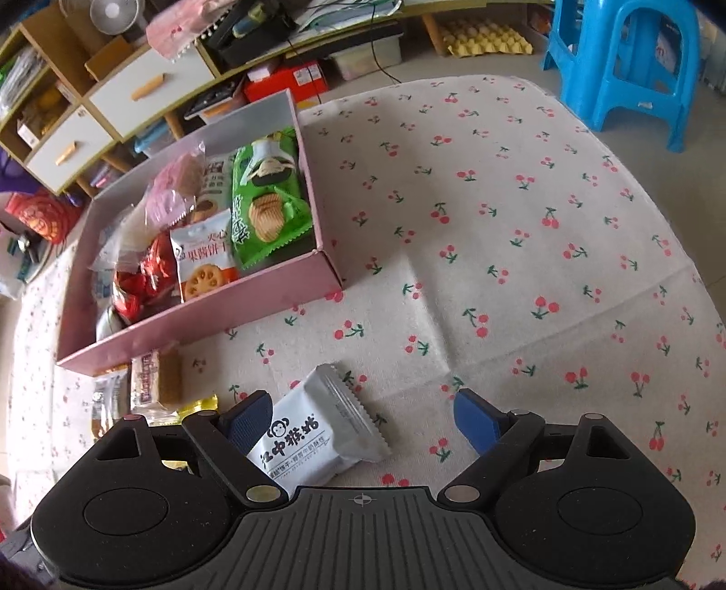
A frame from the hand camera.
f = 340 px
Between the point at (216, 401) and the point at (256, 109), the more distant from the lens is the point at (256, 109).
Relative to the camera, the point at (188, 499) sits at a depth of 5.0cm.
In this image, the point at (129, 228) is behind the point at (583, 443) by roughly 16.0cm.
The point at (280, 332) lies at roughly 20.9cm from the camera.
Along the camera's viewing axis, the point at (635, 211) is 17.8cm out.
The direct distance between the point at (280, 332) and the point at (216, 401) works out to 6.1cm.
